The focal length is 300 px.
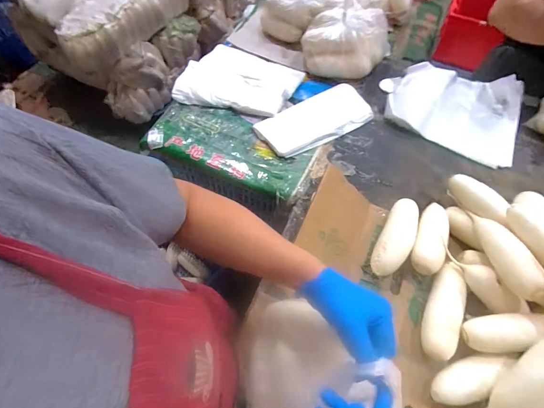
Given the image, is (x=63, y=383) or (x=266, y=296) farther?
(x=266, y=296)

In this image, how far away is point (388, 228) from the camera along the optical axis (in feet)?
1.954

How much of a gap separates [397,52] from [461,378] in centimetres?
94.8

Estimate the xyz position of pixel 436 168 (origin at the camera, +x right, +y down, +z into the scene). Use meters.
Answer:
(0.420, -0.091, 0.762)

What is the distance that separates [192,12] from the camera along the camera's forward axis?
1896mm

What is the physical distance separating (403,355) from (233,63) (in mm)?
864

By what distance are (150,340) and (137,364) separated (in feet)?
0.059

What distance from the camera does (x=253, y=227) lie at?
1.242ft

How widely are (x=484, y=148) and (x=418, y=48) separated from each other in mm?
403

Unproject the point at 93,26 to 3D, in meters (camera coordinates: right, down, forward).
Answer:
(-0.788, -0.783, 1.317)

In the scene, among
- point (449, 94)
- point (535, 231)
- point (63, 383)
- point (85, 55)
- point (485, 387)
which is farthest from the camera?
point (85, 55)

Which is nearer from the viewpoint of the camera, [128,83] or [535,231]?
[535,231]

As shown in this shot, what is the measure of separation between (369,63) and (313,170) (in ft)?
1.372

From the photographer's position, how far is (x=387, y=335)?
31.7cm

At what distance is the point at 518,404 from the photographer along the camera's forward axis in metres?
0.426

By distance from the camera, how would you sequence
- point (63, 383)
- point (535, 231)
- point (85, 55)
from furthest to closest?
1. point (85, 55)
2. point (535, 231)
3. point (63, 383)

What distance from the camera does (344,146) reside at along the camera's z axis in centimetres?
78.3

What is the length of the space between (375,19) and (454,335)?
2.594 ft

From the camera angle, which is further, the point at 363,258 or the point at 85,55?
the point at 85,55

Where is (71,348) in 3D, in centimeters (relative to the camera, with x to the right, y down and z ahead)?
(-12.6, 9.1, 18.3)

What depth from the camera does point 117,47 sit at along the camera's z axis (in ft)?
4.771

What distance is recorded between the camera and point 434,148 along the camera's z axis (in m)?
0.804

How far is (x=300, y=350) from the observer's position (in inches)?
17.16
